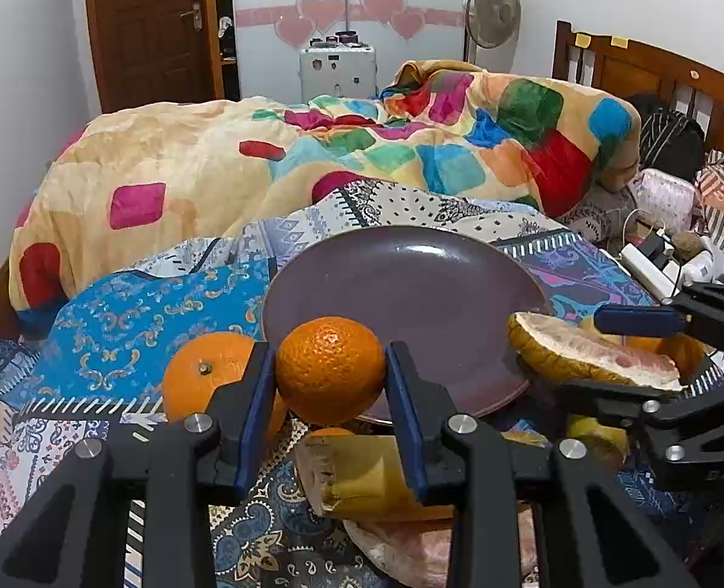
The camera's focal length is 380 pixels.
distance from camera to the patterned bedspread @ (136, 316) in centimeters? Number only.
25.5
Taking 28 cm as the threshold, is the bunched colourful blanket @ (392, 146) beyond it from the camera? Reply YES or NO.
YES
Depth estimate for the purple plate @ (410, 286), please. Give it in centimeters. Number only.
28.2
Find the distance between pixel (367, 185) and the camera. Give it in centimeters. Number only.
46.3
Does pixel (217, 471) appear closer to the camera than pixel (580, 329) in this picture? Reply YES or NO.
YES
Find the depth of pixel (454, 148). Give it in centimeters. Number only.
63.2
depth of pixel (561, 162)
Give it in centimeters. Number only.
59.3
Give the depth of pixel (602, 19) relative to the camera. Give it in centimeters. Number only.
98.9
